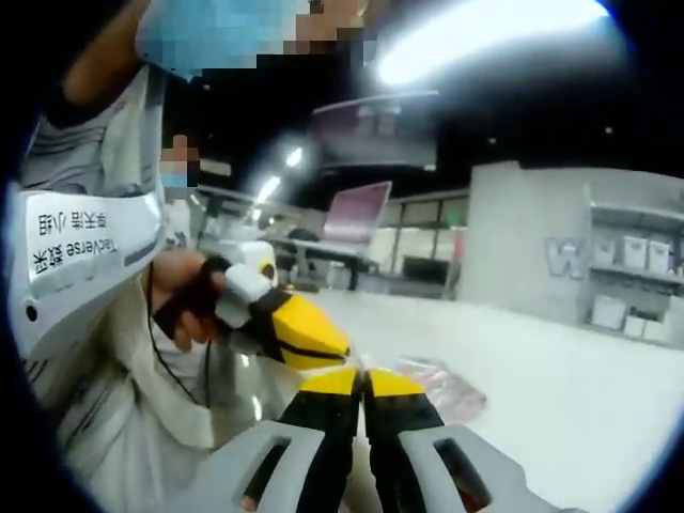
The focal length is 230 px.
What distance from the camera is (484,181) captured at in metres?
2.613

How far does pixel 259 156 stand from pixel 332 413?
176.16 inches

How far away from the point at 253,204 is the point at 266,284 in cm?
483.6

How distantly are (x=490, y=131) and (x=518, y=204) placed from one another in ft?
3.327

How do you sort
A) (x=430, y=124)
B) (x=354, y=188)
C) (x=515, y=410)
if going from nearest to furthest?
(x=515, y=410)
(x=430, y=124)
(x=354, y=188)

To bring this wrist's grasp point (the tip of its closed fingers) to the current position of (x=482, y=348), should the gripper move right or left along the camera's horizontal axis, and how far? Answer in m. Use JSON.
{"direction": "right", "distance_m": 0.205}

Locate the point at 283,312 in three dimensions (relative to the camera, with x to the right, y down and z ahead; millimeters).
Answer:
(-39, 27, 120)

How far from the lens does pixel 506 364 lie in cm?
24.6

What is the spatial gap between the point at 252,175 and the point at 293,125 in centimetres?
167.3

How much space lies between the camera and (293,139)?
3205mm

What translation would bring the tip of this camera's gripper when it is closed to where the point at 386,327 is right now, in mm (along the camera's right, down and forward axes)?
(44, 55, 254)

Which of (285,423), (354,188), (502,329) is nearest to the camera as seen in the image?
(285,423)

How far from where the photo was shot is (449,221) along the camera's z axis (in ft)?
12.022

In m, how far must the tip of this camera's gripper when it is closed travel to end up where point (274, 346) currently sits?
0.059

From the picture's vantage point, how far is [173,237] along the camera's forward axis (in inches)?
23.37

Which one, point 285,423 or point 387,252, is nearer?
point 285,423

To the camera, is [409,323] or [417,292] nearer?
[409,323]

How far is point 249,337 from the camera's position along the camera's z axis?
0.133 metres

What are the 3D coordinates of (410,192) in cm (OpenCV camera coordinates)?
(113.2, -143.3, 430.1)

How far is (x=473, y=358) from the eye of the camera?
26.9cm

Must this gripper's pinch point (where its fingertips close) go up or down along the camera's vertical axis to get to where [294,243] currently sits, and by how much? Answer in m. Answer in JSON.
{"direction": "up", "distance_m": 0.109}

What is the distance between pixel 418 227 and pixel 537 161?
252.1cm

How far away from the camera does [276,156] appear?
364.0 centimetres

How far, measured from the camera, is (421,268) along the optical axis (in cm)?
325.8

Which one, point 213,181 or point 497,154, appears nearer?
point 497,154

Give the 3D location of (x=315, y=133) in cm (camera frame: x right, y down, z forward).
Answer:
(-17.4, -59.3, 89.2)

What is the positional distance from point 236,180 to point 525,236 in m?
5.142
